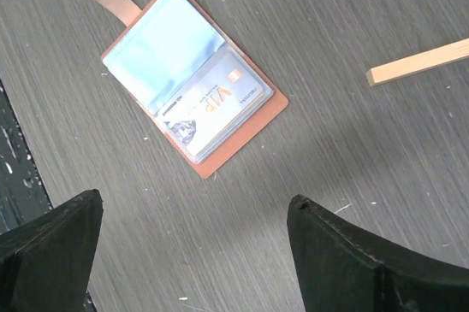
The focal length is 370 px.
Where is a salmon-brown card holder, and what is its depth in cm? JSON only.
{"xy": [205, 93], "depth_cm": 32.8}
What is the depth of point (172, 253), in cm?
35.7
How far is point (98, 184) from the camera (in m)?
0.376
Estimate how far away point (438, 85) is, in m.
0.290
